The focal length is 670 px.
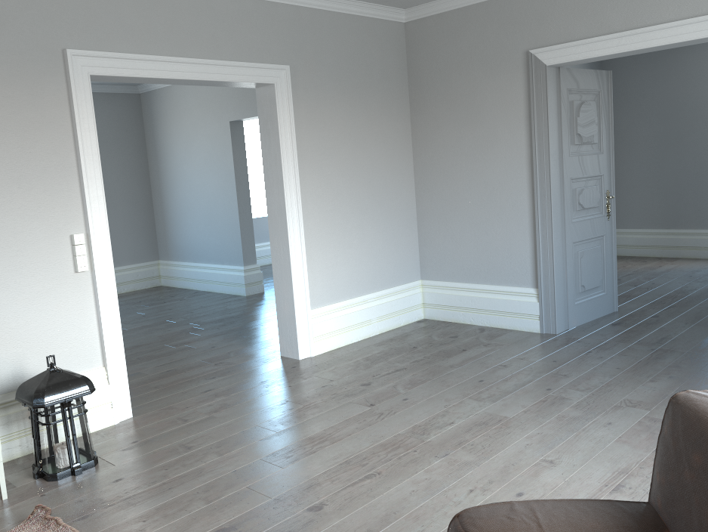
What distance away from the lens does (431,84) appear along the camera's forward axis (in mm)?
5769

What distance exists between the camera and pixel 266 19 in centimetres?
478

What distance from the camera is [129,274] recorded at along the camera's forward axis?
9.07 m

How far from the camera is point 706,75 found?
7895mm

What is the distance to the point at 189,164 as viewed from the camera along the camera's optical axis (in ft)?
28.0

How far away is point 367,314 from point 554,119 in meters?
2.15

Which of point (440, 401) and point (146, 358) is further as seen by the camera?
point (146, 358)

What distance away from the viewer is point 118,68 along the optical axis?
3984mm

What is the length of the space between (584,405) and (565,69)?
8.92 feet

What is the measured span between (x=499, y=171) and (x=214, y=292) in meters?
4.40

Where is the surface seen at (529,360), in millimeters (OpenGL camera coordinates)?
(1227, -657, -4685)

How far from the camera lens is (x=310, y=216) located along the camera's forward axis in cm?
517

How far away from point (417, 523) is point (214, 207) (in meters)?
6.21

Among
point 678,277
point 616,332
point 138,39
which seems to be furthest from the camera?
point 678,277

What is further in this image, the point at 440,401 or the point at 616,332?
the point at 616,332

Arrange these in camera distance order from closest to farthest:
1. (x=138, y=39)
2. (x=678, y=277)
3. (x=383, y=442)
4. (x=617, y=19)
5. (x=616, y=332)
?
(x=383, y=442) → (x=138, y=39) → (x=617, y=19) → (x=616, y=332) → (x=678, y=277)

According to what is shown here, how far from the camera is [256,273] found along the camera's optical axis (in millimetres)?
8163

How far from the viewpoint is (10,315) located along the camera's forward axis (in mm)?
3632

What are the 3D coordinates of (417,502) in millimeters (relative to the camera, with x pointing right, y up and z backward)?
(270, -998, -2843)

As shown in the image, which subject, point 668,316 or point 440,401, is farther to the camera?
point 668,316

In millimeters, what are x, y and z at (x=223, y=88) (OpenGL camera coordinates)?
(-1532, 2080, -7811)

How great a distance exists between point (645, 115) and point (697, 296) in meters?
3.17

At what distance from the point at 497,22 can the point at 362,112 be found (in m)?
1.28
